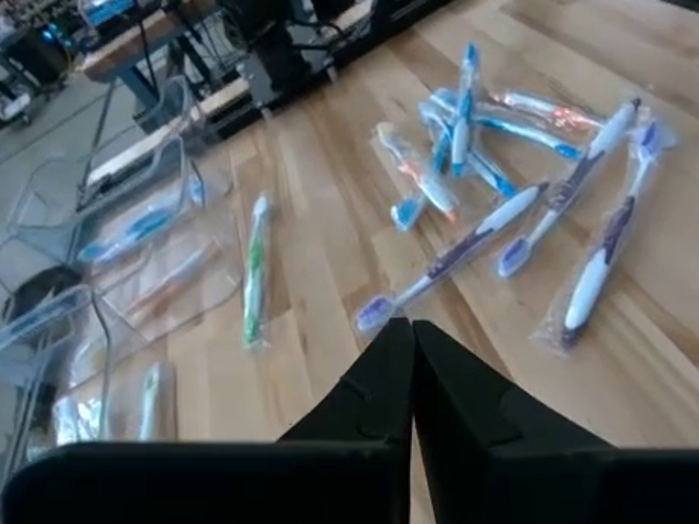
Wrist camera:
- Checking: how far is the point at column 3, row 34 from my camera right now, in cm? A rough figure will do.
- The point at column 3, row 34 sits about 489 cm away.
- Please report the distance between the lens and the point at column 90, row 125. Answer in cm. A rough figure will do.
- About 422 cm from the camera.
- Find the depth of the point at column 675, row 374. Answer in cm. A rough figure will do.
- Estimated at 26 cm.
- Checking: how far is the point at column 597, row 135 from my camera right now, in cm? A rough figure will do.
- Roughly 37 cm from the viewpoint.
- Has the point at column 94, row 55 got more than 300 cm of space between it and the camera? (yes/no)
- no
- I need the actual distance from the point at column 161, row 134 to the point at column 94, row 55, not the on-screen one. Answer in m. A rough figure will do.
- Somewhere around 1.05 m.
